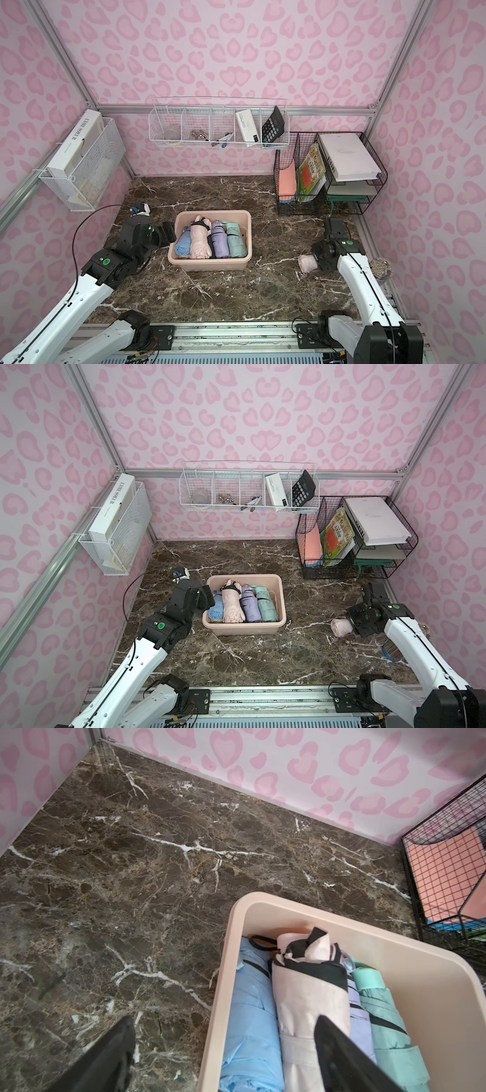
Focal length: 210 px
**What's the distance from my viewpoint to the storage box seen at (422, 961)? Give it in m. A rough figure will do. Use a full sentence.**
The storage box seen at (422, 961) lies at roughly 0.26 meters from the camera.

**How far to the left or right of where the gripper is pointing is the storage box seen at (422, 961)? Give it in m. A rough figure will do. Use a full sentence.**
With respect to the gripper tips, the lateral displacement of the storage box seen at (422, 961) is 0.24 meters to the right.

